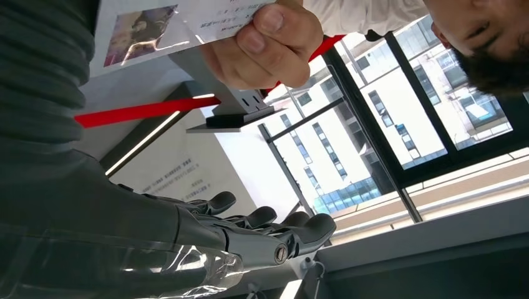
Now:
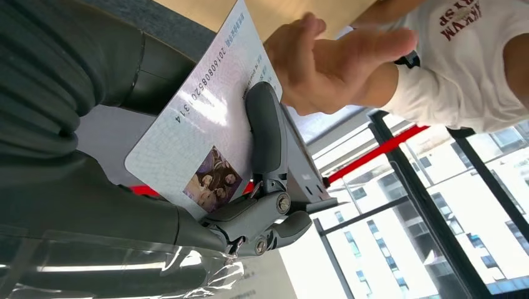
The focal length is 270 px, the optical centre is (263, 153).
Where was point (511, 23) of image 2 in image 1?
out of view
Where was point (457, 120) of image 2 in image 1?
[370, 22]
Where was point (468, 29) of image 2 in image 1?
out of view
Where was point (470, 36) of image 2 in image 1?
out of view
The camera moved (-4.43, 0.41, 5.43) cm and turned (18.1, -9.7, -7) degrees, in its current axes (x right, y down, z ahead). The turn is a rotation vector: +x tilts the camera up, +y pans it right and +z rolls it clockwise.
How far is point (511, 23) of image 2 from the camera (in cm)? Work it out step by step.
In image 1: out of view, so can't triangulate
Depth by eye ≈ 52.8 cm
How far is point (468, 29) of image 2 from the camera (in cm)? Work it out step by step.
In image 1: out of view, so can't triangulate
Depth by eye ≈ 57.1 cm
